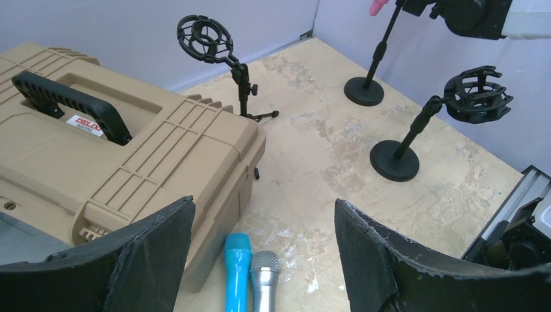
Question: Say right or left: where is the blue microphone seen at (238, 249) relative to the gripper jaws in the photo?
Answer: left

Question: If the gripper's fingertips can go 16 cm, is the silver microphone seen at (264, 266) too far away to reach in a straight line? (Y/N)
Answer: Y

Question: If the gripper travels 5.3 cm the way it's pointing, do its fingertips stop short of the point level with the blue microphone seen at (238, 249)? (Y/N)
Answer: Y

